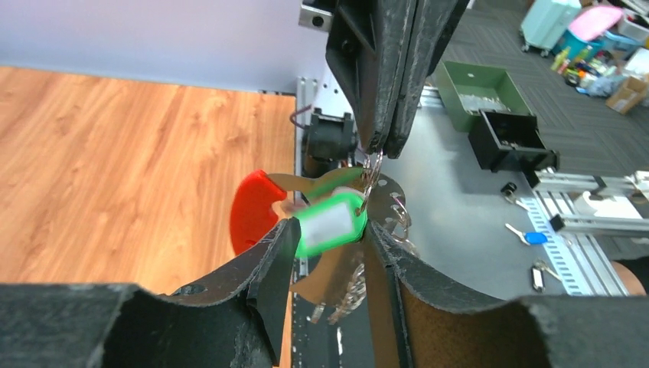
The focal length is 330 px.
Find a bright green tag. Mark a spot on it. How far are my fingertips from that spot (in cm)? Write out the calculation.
Where the fingertips would meet: pixel (327, 226), depth ≈ 14.9 cm
Bright green tag: pixel (332, 226), depth ≈ 14.8 cm
Ahead = object depth − fingertip depth = 14.8 − 14.9 = -0.1 cm
Right of the fingertips ≈ 0.2 cm
Down from the fingertips ≈ 0.0 cm
Total distance = √(ahead² + right² + down²) = √((-0.1)² + 0.2² + 0.0²) = 0.2 cm
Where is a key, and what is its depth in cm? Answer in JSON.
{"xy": [530, 238], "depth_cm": 61.4}
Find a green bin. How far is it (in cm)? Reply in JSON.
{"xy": [476, 87], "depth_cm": 90.9}
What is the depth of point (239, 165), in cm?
61.7
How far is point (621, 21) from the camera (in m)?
2.99
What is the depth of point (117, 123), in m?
0.63
